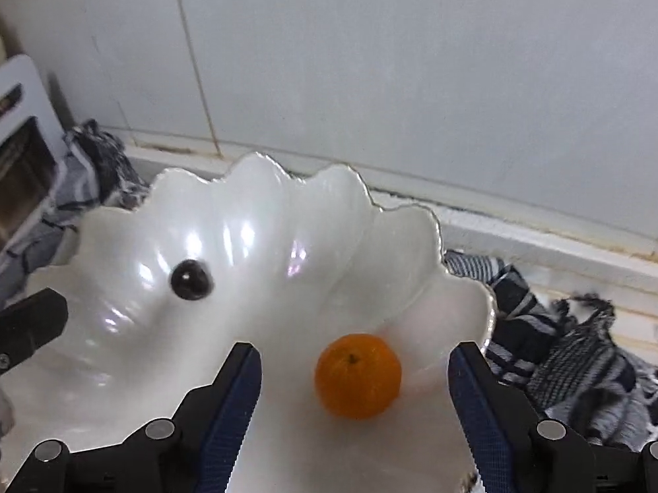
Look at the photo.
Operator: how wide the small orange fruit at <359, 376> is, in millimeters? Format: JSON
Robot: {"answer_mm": 47}
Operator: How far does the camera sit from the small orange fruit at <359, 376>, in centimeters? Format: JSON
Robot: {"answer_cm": 19.7}
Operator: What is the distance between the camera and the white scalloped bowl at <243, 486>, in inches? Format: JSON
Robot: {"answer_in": 7.4}
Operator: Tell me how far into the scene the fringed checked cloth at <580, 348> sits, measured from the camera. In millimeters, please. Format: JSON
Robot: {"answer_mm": 206}
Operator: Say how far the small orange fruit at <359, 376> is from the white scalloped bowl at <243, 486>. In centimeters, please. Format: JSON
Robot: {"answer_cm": 9.3}
